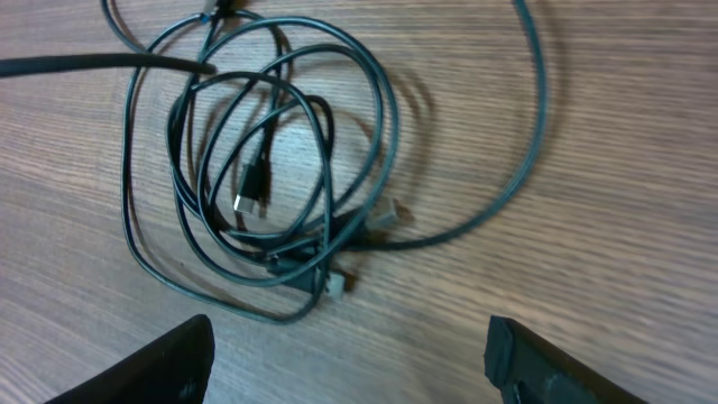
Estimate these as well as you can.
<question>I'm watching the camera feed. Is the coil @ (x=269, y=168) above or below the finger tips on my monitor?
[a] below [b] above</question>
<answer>[b]</answer>
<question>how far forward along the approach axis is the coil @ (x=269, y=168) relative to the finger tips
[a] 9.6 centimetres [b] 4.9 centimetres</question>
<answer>[a]</answer>
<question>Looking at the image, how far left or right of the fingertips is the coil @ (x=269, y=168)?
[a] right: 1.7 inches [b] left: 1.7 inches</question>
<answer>[b]</answer>
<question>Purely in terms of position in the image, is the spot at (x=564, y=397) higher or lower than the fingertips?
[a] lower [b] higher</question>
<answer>[a]</answer>
